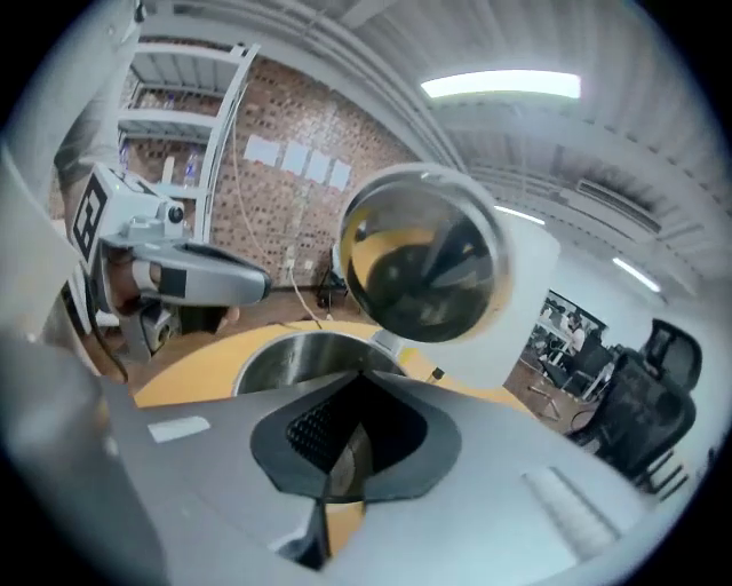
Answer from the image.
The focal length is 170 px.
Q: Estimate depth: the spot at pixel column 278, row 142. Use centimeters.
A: I'd estimate 128.5 cm.
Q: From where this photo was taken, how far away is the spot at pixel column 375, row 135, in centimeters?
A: Looks like 181.0 cm.
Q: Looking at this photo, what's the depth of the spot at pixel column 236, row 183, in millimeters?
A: About 1267 mm.
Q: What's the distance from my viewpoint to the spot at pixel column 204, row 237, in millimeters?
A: Roughly 1186 mm.
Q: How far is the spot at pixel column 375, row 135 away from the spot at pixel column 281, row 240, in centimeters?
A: Approximately 179.5 cm.
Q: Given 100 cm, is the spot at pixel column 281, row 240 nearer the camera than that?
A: No.
